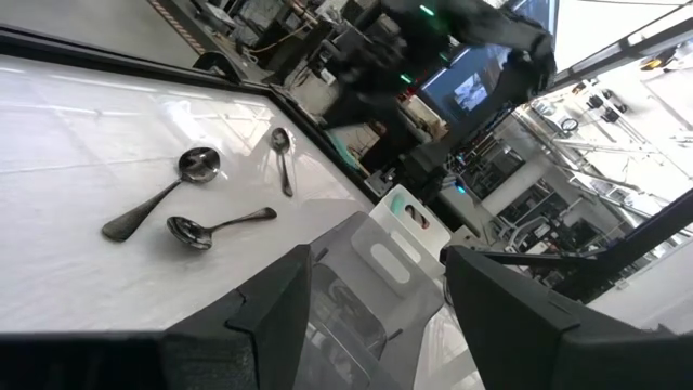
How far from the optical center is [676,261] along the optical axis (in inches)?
110.74

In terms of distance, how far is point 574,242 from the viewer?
370.5 cm

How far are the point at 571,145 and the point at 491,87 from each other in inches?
143.52

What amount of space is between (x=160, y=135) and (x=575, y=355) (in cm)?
41.8

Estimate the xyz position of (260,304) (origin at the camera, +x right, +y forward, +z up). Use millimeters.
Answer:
(-17, 67, -20)

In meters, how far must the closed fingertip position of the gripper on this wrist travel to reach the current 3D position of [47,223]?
0.240

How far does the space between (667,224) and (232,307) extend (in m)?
0.850

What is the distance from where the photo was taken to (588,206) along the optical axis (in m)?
3.770

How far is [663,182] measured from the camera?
359.3 cm

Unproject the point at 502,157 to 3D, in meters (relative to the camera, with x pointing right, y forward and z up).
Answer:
(1.746, 3.978, 0.460)

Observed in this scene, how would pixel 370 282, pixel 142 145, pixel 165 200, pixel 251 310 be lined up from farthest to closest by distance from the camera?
pixel 370 282 > pixel 142 145 > pixel 165 200 > pixel 251 310

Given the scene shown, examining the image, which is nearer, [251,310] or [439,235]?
[251,310]

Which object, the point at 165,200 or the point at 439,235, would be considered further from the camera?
the point at 439,235

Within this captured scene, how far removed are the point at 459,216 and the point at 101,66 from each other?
1.042 meters

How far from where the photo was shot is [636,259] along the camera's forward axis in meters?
0.672

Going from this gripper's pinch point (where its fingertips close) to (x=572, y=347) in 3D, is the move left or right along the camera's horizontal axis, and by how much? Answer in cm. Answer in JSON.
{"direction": "right", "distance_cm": 2.5}

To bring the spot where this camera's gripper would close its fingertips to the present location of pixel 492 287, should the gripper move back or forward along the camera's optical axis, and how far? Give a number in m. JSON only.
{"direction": "back", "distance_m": 0.031}

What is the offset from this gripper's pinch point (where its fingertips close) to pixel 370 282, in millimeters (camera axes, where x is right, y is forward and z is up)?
(18, 357, -93)

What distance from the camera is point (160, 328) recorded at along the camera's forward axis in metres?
0.231

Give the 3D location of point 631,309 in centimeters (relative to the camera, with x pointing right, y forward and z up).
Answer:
(233.9, 287.3, -92.1)

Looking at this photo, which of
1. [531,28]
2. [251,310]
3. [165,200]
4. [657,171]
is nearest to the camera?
[251,310]

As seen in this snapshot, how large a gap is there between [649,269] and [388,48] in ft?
11.803

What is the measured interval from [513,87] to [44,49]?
0.646 metres

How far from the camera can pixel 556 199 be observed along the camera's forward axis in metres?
3.789

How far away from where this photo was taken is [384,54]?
1.442ft

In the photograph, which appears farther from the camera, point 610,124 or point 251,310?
point 610,124

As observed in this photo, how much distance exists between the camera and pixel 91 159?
29.1cm
